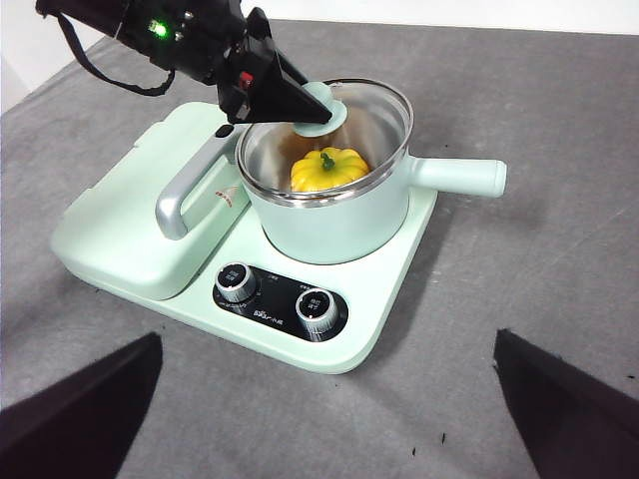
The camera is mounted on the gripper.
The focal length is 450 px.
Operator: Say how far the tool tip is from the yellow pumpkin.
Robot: ~31.8 centimeters
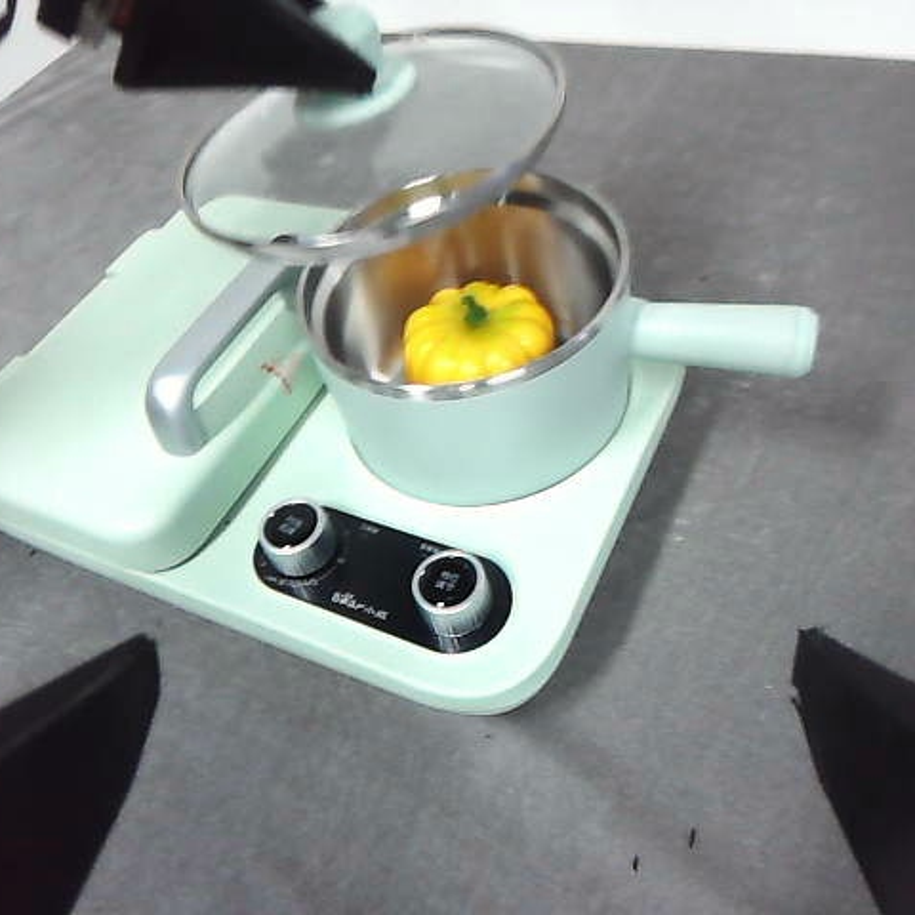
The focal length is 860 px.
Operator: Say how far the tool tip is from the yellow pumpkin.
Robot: ~31.4 centimeters
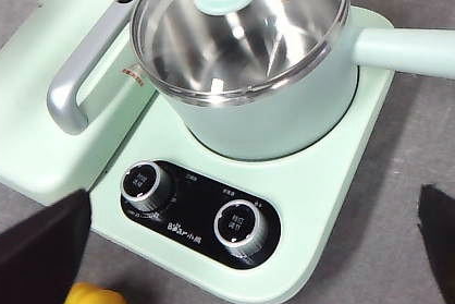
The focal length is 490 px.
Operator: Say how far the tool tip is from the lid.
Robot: ~21.7 centimeters
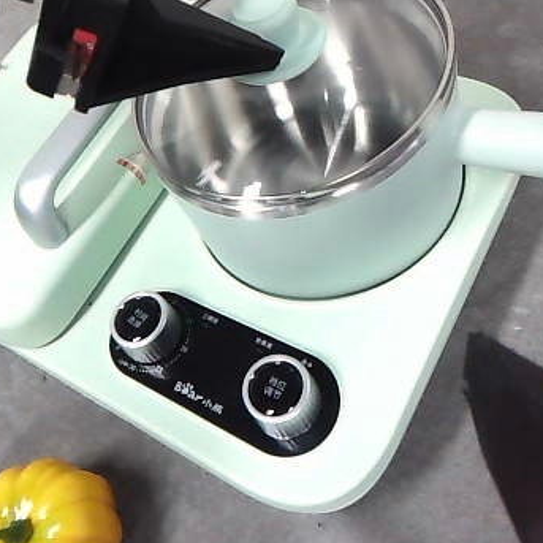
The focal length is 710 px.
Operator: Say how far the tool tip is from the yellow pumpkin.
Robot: ~27.6 centimeters
